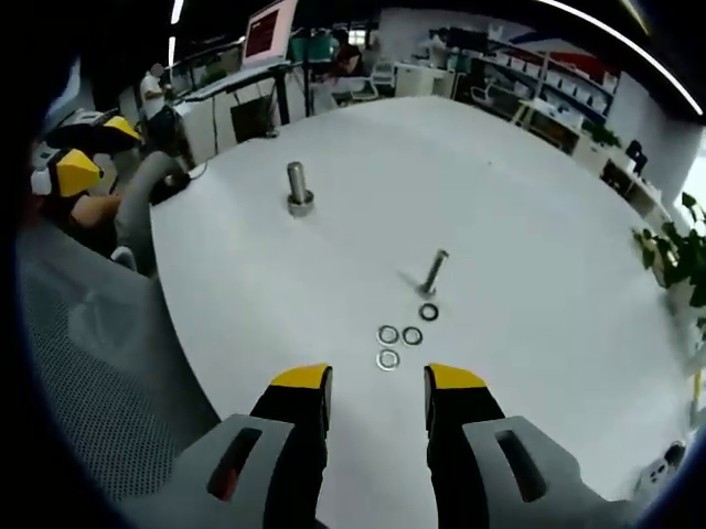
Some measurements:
Next: point (351, 409) or point (391, 263), which is closer to the camera?
Answer: Point (351, 409).
between point (346, 183) and point (559, 322) which is further from camera
Answer: Point (346, 183).
What's the camera's distance to point (218, 311)?
Answer: 198 mm.
Not the pixel distance, the real one: how far is point (186, 268) from point (391, 263)?
Answer: 253 mm.
Which sits in front relative to the camera, point (356, 336) or point (186, 268)?
Answer: Point (356, 336).
Between point (351, 409) and point (218, 311), what's the distance?
Answer: 159 mm.
